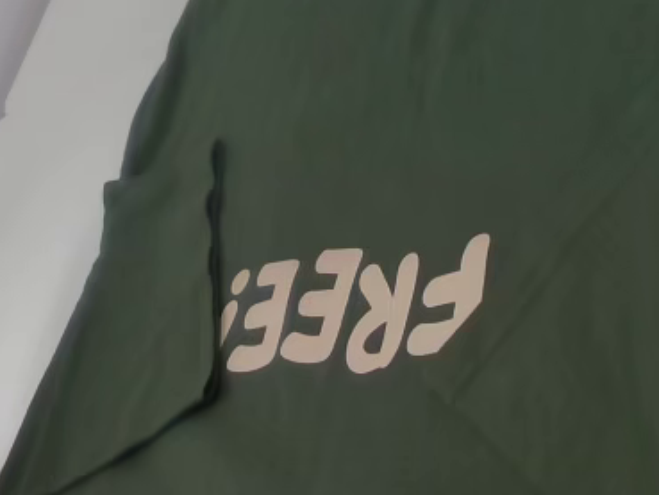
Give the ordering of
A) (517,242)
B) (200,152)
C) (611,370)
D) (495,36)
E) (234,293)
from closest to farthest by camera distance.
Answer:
(611,370) < (517,242) < (495,36) < (234,293) < (200,152)

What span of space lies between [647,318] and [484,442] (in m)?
0.068

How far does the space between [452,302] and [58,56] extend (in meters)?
0.625

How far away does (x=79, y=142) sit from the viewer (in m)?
0.793

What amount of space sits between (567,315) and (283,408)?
14.5 cm

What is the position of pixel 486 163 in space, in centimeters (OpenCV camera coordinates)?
(6.1, -3.3, 41.9)

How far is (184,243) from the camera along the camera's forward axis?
0.583 meters

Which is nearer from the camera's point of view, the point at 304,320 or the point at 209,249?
the point at 304,320

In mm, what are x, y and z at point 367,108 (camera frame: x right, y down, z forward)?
(18, -65, 508)

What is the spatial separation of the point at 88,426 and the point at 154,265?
0.093 meters

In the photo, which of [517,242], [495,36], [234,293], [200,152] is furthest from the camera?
[200,152]

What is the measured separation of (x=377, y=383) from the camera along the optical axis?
406mm

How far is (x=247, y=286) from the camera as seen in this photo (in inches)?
20.28

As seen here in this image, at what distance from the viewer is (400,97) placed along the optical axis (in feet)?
1.604

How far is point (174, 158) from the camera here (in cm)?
64.4

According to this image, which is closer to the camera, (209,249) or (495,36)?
(495,36)

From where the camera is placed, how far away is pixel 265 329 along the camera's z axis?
485 millimetres

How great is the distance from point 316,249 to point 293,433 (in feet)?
0.296

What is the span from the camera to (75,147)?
2.605 ft

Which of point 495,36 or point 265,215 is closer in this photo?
point 495,36

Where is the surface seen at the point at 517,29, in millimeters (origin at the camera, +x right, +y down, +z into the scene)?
(77, -90, 445)

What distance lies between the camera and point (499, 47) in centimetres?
44.9

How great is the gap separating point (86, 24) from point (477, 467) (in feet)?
2.189
